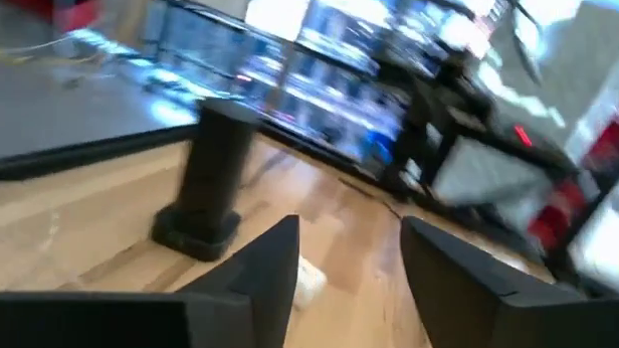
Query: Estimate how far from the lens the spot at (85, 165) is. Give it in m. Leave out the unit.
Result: 0.420
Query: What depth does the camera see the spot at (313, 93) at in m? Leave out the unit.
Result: 3.315
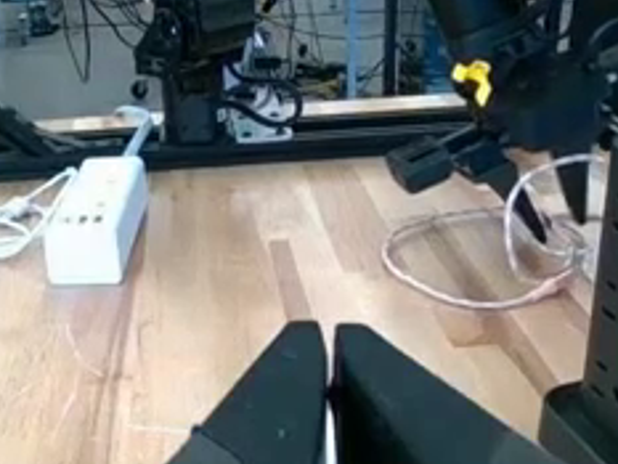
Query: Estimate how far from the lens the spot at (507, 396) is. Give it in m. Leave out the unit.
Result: 0.439
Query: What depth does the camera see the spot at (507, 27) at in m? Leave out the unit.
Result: 0.526
